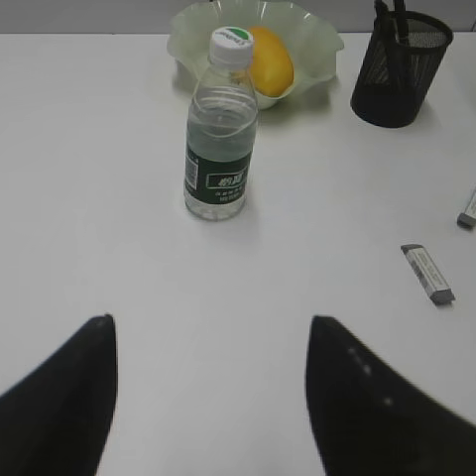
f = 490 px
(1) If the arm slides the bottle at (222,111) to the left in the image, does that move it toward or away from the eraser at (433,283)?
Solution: away from
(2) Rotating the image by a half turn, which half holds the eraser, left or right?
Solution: left
